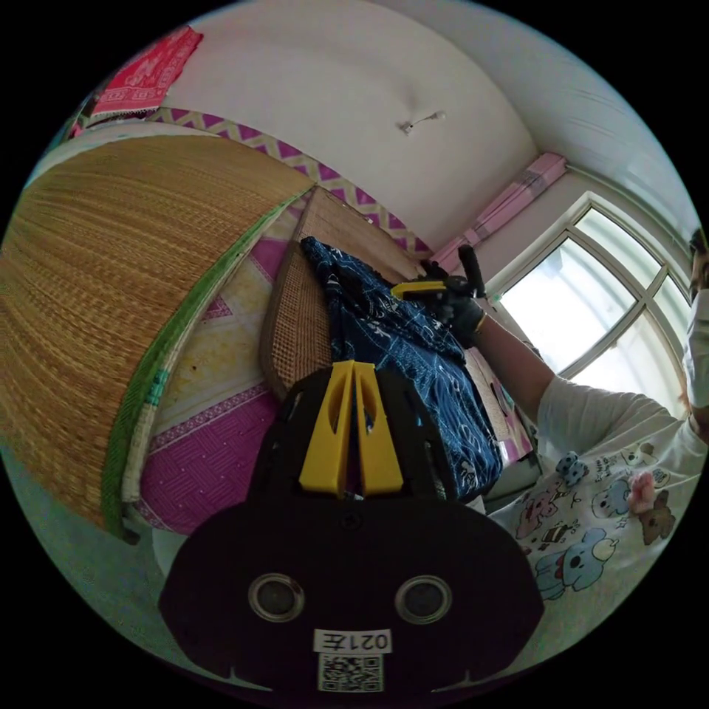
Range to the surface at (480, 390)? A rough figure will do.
Approximately 67 centimeters.

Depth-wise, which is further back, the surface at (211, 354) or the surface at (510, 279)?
The surface at (510, 279).

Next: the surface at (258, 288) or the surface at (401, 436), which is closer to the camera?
The surface at (401, 436).

